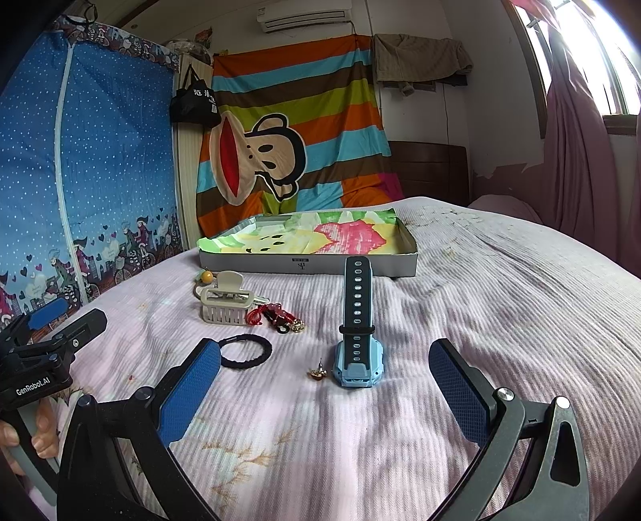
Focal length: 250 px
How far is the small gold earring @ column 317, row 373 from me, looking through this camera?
192 mm
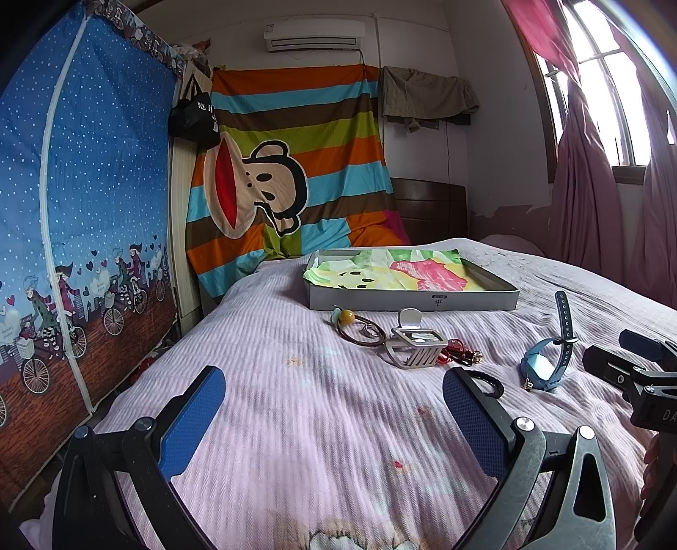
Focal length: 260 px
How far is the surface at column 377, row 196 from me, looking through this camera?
1578 mm
